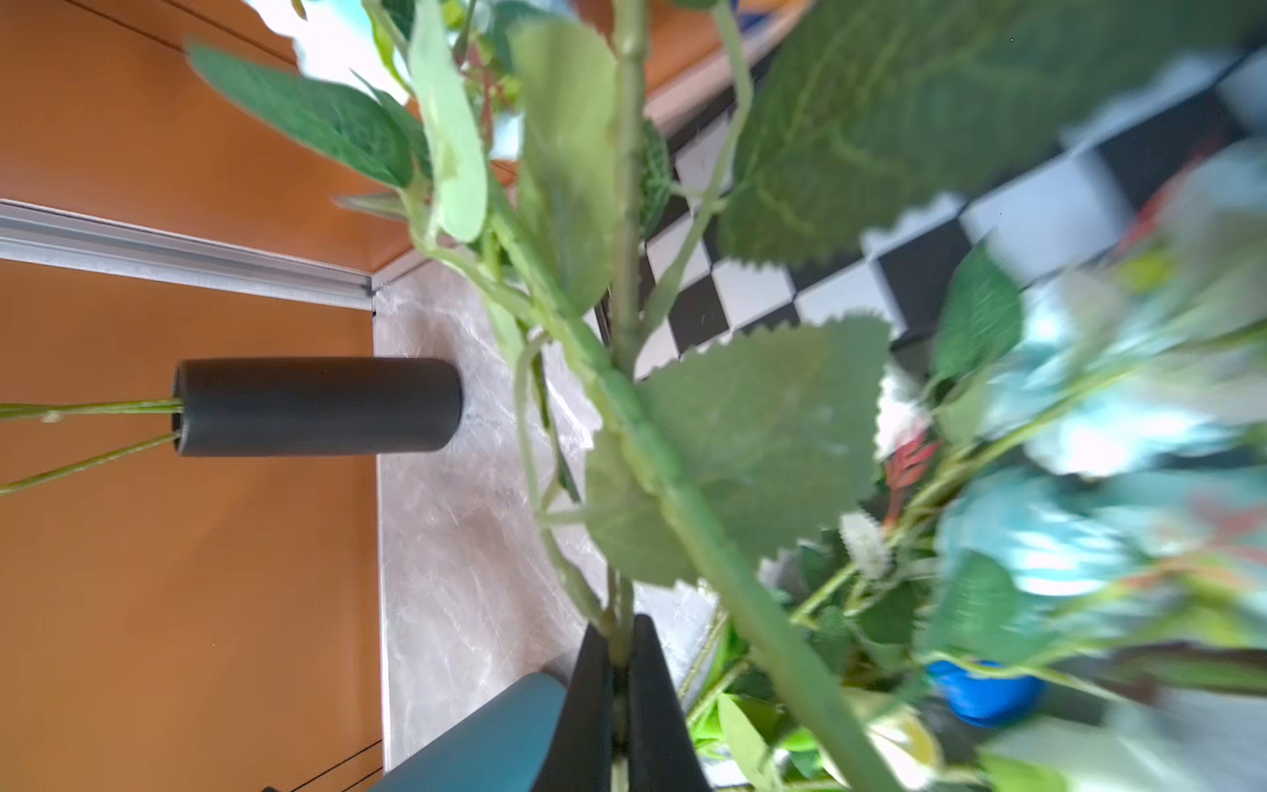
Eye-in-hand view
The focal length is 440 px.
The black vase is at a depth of 34.6 cm.
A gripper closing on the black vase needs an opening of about 8.0 cm.
